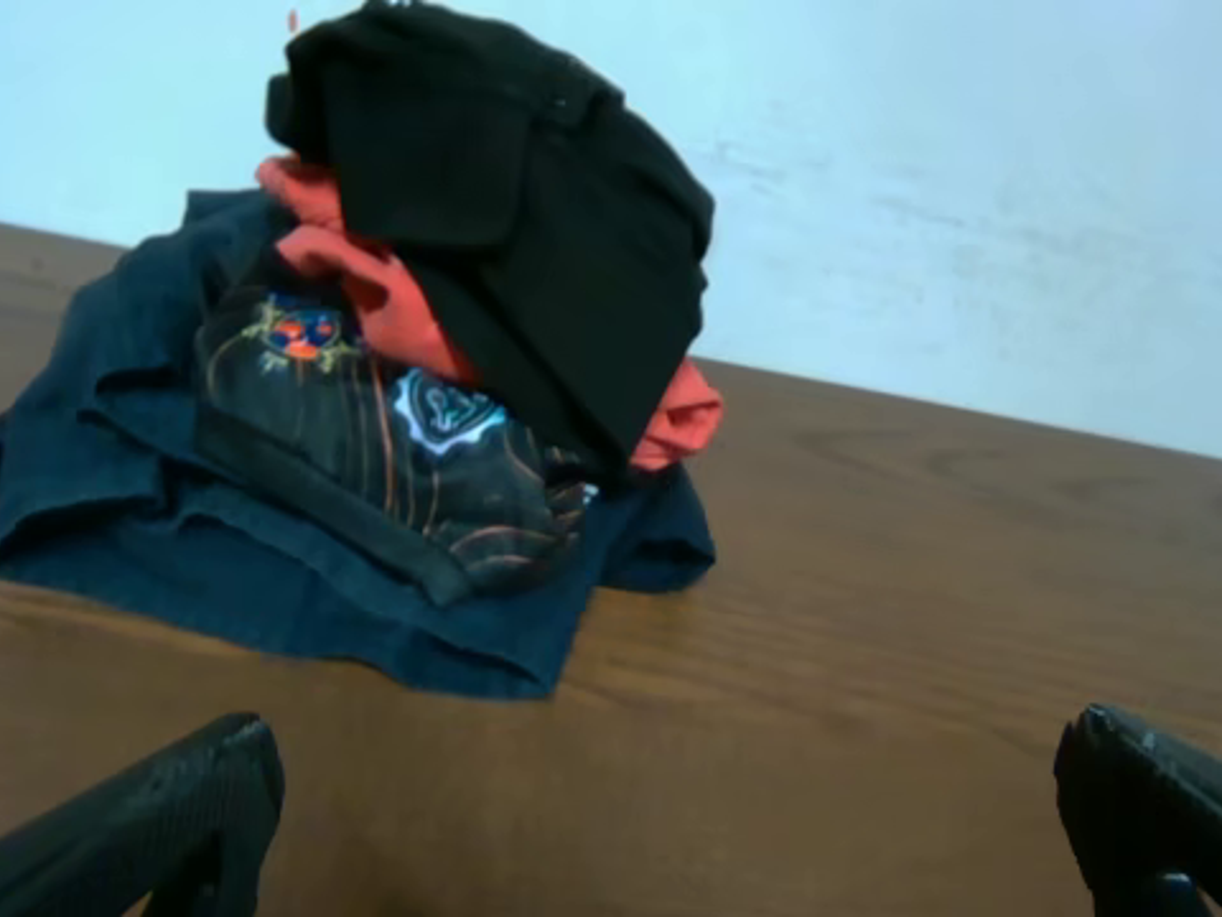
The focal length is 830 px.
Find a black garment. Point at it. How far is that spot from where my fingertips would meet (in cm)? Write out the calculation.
Where the fingertips would meet: pixel (665, 752), depth ≈ 9.5 cm
Black garment: pixel (540, 205), depth ≈ 31.0 cm
Ahead = object depth - fingertip depth = 31.0 - 9.5 = 21.5 cm
Right of the fingertips ≈ -4.9 cm
Down from the fingertips ≈ -12.9 cm
Straight-line distance = sqrt(ahead^2 + right^2 + down^2) = sqrt(21.5^2 + (-4.9)^2 + (-12.9)^2) = 25.5 cm
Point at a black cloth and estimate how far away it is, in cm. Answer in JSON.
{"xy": [126, 523], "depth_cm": 30.7}
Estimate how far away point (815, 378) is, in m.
0.638
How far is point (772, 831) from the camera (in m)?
0.291
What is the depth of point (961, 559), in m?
0.472
